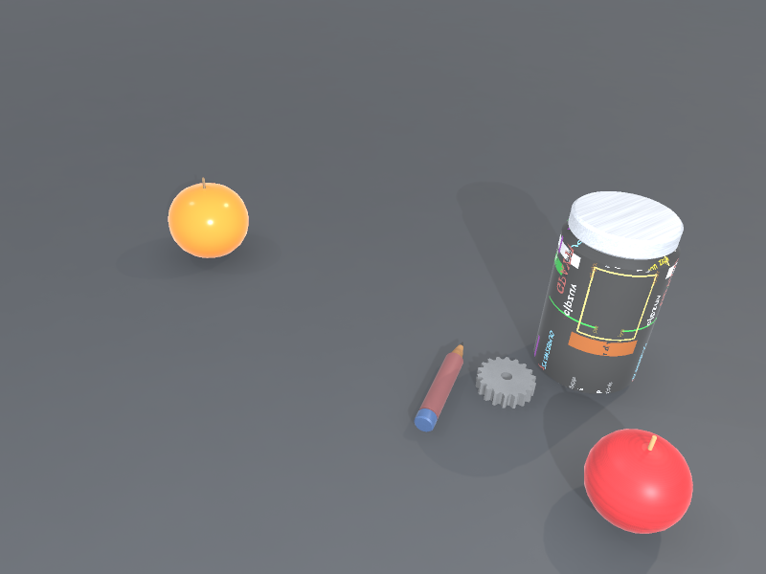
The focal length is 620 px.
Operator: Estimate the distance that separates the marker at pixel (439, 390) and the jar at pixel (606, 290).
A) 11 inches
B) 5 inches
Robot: B
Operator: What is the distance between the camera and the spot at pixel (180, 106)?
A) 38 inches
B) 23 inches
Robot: A
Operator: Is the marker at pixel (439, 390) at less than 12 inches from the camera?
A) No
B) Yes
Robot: A
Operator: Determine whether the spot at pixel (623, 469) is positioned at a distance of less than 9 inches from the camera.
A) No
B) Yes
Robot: A
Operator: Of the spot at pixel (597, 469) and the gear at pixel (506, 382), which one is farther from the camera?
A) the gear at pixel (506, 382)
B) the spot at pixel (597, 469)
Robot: A
